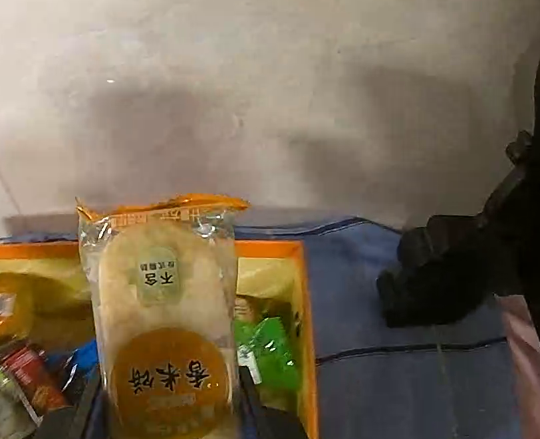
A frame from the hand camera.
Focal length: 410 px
the pale blue quilted cloth at <398, 393> to the spot at <106, 5> straight line (mm) ... 388
the pale blue quilted cloth at <398, 393> z distance from camera (mm) ... 333
the spot at <342, 153> camera range (mm) ... 356
the spot at <140, 220> camera range (mm) ... 109
the spot at <267, 380> depth estimate (mm) ... 269
measured depth of the spot at <106, 5> (mm) ... 243
